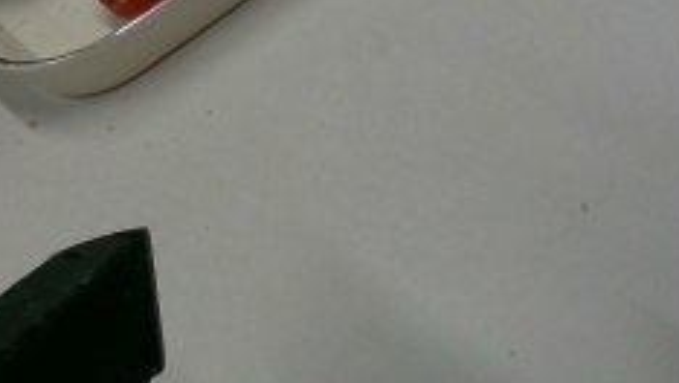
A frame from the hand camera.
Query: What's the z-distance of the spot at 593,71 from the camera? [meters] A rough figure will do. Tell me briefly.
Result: The camera sees the spot at 593,71 at a depth of 0.15 meters.
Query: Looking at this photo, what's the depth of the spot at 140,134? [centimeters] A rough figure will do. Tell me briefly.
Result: In this image, the depth of the spot at 140,134 is roughly 18 centimeters.
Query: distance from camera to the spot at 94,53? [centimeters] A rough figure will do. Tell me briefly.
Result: The spot at 94,53 is at a depth of 18 centimeters.
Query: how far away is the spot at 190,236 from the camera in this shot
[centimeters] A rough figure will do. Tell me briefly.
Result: Measured from the camera, the spot at 190,236 is 15 centimeters away.
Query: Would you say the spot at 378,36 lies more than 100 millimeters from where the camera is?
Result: Yep.
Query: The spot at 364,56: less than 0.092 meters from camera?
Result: Nope.
